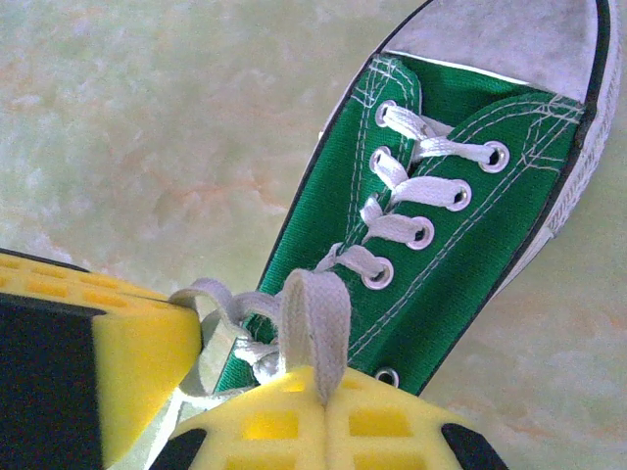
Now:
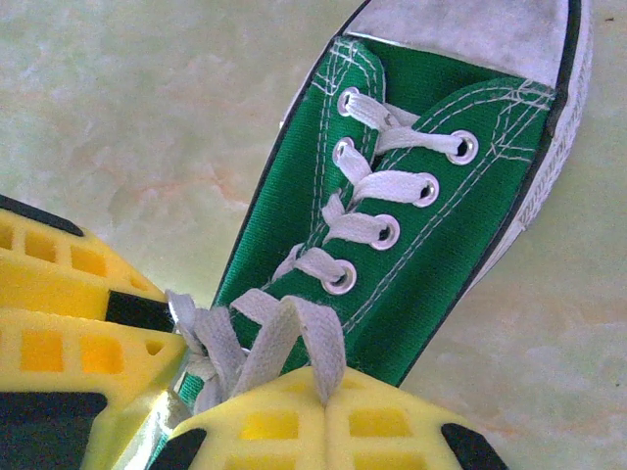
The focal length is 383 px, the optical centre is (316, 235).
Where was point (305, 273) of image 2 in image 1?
[347, 268]
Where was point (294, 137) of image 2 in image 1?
[333, 146]
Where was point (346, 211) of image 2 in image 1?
[384, 212]
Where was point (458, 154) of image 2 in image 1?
[489, 163]
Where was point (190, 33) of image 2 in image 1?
[234, 50]
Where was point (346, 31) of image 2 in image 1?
[384, 49]
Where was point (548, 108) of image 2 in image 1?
[577, 121]
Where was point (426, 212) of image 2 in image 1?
[459, 216]
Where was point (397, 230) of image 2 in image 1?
[431, 232]
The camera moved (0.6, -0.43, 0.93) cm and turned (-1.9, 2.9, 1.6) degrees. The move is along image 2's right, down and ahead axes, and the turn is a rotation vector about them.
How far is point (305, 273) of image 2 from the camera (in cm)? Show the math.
Same point in image 1: (347, 268)
Lens distortion: small
With the camera's turn undone = (347, 268) rotated by (1.9, -2.9, -1.6) degrees = (328, 255)
Shift in x = 328 − 305 = 23 px
Pixels from centre = 328 − 316 = 12 px
Depth = (focal length × move right − pixels from centre × move ahead) ÷ shift = (383 × 0.6 − 12 × 0.93) ÷ 23 = (229.8 − 11.16) ÷ 23 = 218.64 ÷ 23 = 9.5 cm
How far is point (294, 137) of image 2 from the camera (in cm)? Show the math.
Same point in image 1: (333, 146)
Lens distortion: small
With the camera's turn undone = (333, 146) rotated by (1.9, -2.9, -1.6) degrees = (311, 132)
Shift in x = 311 − 294 = 17 px
Pixels from centre = 311 − 316 = -5 px
Depth = (focal length × move right − pixels from centre × move ahead) ÷ shift = (383 × 0.6 − (-5) × 0.93) ÷ 17 = (229.8 − (-4.65)) ÷ 17 = 234.45 ÷ 17 = 13.8 cm
